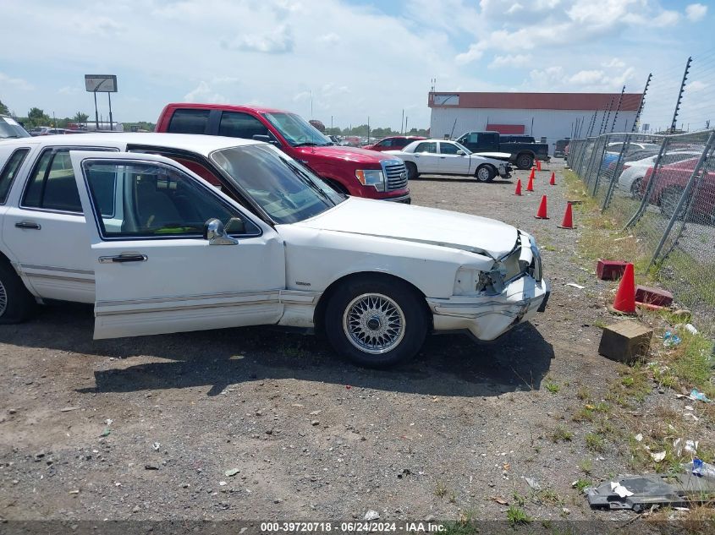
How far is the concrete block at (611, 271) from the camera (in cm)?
685.9
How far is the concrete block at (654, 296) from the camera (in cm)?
578.5
